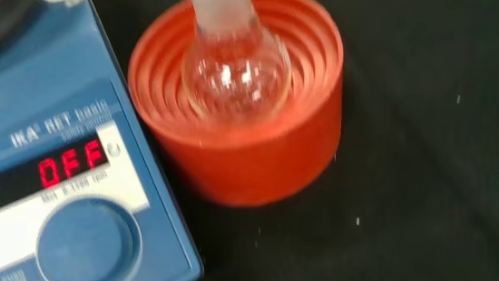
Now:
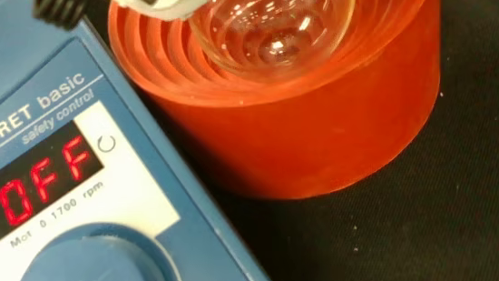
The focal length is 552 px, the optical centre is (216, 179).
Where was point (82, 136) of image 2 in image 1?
[98, 140]
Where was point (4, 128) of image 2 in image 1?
[51, 127]
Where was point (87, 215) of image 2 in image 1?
[93, 191]
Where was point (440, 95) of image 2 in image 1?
[334, 158]
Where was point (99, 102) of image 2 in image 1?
[113, 121]
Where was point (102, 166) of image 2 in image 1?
[107, 161]
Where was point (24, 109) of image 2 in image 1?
[66, 117]
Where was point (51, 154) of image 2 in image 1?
[77, 147]
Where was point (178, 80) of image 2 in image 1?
[166, 117]
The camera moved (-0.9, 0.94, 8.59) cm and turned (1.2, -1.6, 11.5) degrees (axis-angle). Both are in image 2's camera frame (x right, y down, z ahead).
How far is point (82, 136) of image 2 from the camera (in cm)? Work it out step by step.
Same point in image 1: (98, 140)
Lens distortion: small
With the camera's turn undone = (98, 140) rotated by (-1.2, 1.6, -11.5) degrees = (110, 174)
Parallax in y = 174 - 136 = 38 px
Pixels from centre = 174 - 179 = -5 px
Depth = (focal length * move down - pixels from centre * move ahead) / parallax = (552 * 0.94 - (-5) * 8.59) / 38 = (518.88 - (-42.95)) / 38 = 561.83 / 38 = 14.8 cm
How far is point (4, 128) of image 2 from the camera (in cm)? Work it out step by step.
Same point in image 1: (51, 127)
Lens distortion: small
With the camera's turn undone = (51, 127) rotated by (-1.2, 1.6, -11.5) degrees = (62, 171)
Parallax in x = 62 - 4 = 58 px
Pixels from centre = 62 - 216 = -154 px
Depth = (focal length * move right - pixels from centre * move ahead) / parallax = (552 * (-0.9) - (-154) * 8.59) / 58 = (-496.8 - (-1322.86)) / 58 = 826.06 / 58 = 14.2 cm
